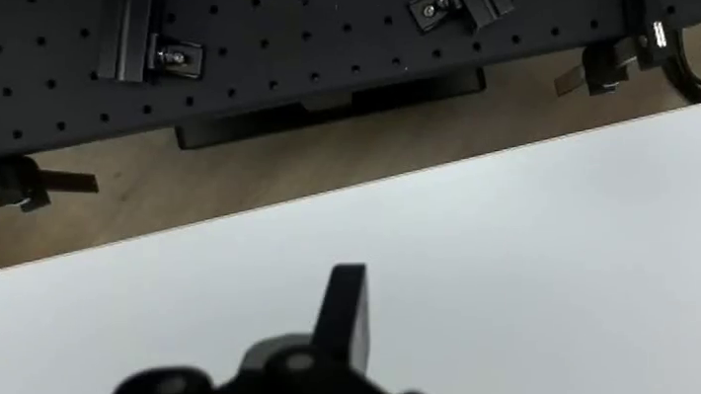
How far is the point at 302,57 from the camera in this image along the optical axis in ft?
1.75

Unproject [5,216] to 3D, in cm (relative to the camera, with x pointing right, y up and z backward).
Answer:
(-68.1, -4.0, -153.2)

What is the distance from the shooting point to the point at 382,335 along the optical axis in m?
0.72

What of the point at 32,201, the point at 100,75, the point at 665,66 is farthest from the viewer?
the point at 665,66

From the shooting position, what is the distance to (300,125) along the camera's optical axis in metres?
1.46

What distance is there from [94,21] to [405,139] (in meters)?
1.01

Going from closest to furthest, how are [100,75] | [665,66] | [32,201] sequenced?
[100,75] < [32,201] < [665,66]

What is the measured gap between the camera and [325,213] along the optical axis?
0.72 metres

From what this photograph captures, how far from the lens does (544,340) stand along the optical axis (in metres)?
0.72

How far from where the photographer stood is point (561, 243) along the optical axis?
714 millimetres

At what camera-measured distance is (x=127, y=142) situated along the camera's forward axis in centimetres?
152.2

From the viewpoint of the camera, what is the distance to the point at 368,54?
53.4 cm

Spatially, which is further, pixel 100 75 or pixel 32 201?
pixel 32 201

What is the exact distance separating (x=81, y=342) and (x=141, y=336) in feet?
0.18

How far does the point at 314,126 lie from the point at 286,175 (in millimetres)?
115

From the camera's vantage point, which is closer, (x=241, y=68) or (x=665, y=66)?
(x=241, y=68)

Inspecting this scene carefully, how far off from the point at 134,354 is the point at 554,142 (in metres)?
0.46

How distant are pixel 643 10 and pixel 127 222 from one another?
122.9cm

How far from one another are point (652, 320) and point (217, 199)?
999 mm

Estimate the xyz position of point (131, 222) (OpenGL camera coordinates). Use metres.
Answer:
(-0.438, -0.053, -1.529)

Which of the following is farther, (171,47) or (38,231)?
(38,231)

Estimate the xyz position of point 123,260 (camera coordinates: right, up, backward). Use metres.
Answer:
(-0.215, -0.061, -0.724)

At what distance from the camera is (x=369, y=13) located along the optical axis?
533mm
